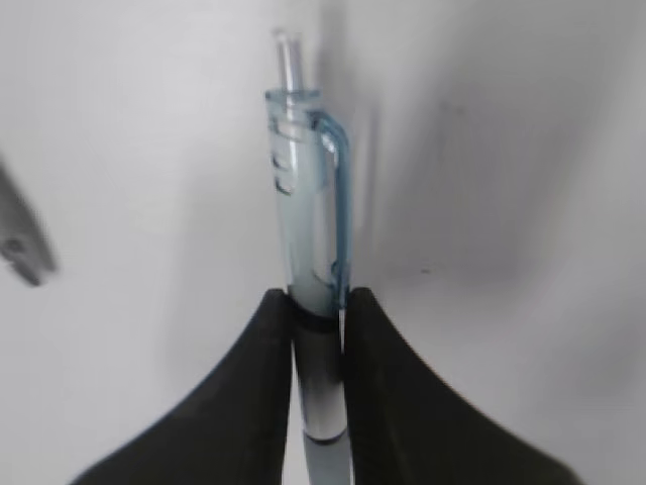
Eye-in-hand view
farther target (the pale-blue translucent pen at [307, 202], the spot at pixel [42, 203]) - The spot at pixel [42, 203]
the spot at pixel [163, 26] depth - 109mm
depth reading for the spot at pixel [367, 341] - 92mm
the spot at pixel [513, 160] depth estimate - 123mm
3D distance between the spot at pixel [367, 341] and the spot at pixel [407, 74] - 61mm
point-to-point distance the pale-blue translucent pen at [307, 202]–the spot at pixel [425, 16] - 49mm
